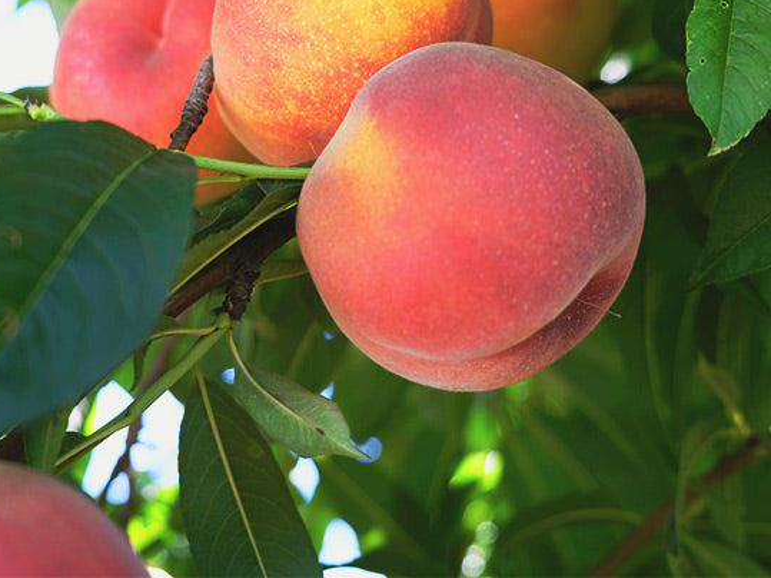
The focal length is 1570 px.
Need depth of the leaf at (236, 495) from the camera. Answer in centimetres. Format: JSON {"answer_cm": 36.5}
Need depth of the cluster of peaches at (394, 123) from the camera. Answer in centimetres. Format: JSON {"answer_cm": 33.7}
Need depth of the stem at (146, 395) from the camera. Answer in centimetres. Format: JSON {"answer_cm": 34.7}
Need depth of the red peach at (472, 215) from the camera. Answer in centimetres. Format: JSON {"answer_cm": 32.4}
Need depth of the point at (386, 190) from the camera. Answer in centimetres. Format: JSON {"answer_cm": 33.2}
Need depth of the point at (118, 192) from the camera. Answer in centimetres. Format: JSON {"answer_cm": 31.0}
